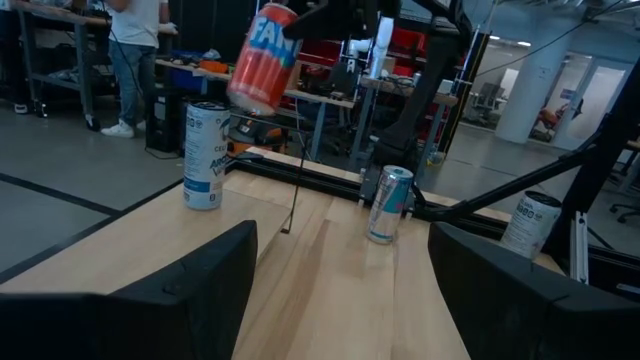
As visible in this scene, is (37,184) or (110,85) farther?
(110,85)

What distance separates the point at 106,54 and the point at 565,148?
6.033 m

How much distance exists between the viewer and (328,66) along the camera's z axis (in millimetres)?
3305

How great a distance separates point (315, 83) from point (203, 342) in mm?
2989

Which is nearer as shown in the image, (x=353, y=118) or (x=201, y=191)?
(x=201, y=191)

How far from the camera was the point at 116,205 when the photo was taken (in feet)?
6.663

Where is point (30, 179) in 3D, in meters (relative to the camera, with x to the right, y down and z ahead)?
(-1.921, -0.025, 2.109)

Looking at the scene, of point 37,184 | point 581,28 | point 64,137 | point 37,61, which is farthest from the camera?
point 581,28

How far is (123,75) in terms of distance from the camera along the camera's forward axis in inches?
107.54

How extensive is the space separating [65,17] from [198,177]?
3504 millimetres

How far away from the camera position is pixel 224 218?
47.7cm

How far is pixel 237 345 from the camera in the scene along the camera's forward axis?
0.338 metres

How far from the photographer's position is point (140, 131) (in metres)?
3.205

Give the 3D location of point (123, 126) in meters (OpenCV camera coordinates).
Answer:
(-1.861, -0.531, 3.007)

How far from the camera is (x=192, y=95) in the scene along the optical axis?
9.913 feet

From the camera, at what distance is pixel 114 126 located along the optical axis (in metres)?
3.122

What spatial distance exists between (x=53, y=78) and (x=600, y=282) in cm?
410.1
